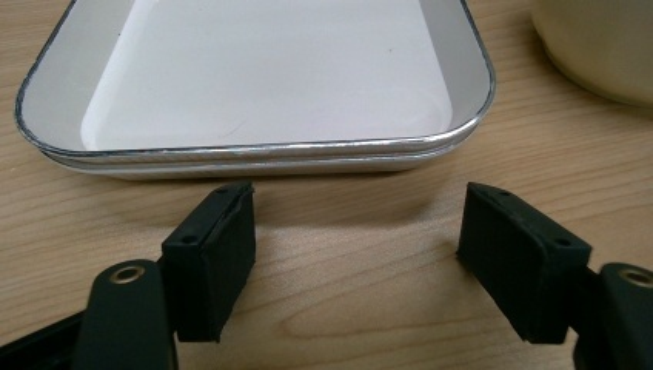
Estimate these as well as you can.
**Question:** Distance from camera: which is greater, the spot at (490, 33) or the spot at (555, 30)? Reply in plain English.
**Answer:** The spot at (490, 33) lies farther out.

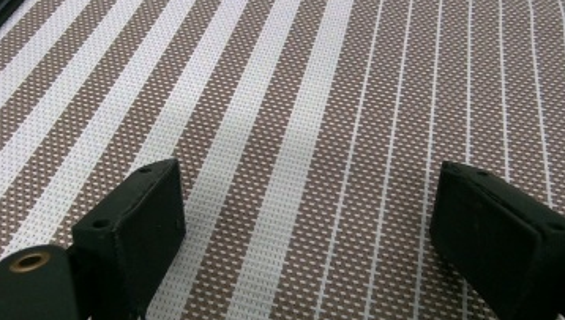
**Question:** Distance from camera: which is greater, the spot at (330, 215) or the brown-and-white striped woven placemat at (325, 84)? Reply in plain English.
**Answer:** The brown-and-white striped woven placemat at (325, 84) lies farther out.

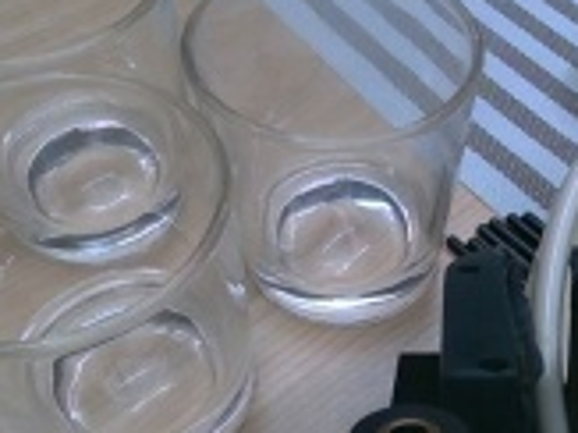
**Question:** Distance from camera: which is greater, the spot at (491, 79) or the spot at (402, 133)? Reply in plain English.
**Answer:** The spot at (491, 79) lies farther out.

